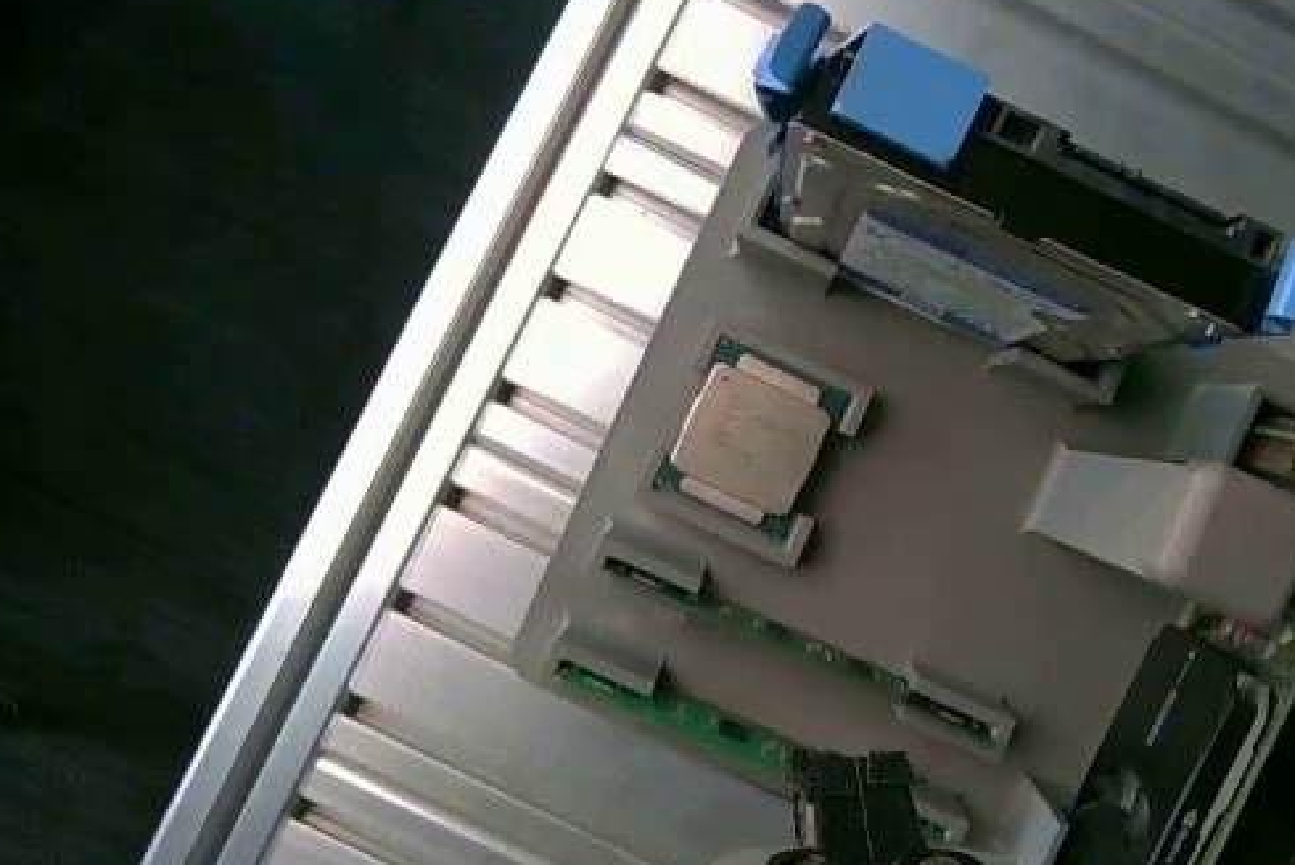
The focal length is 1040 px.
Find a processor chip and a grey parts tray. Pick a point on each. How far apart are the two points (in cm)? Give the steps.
Processor chip: at (746, 445), depth ~ 33.9 cm
Grey parts tray: at (958, 638), depth ~ 35.4 cm
Gap across the image ~ 9.7 cm
Depth gap = 35.4 - 33.9 = 1.5 cm
Straight-line distance = sqrt(gap across the image**2 + depth gap**2) = sqrt(9.7**2 + 1.5**2) = 9.8 cm
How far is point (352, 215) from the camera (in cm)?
119.5
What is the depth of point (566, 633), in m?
0.339
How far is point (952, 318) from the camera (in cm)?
33.0
